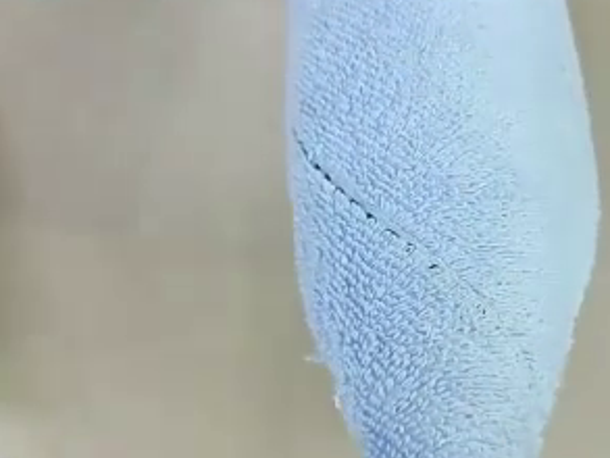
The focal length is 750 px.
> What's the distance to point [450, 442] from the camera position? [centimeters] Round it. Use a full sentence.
Looking through the camera, point [450, 442] is about 10 cm away.
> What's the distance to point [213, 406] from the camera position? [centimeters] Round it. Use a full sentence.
Looking through the camera, point [213, 406] is about 48 cm away.
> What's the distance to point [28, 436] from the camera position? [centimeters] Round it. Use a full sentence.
Looking through the camera, point [28, 436] is about 52 cm away.
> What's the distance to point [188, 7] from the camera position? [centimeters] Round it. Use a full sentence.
Looking through the camera, point [188, 7] is about 41 cm away.
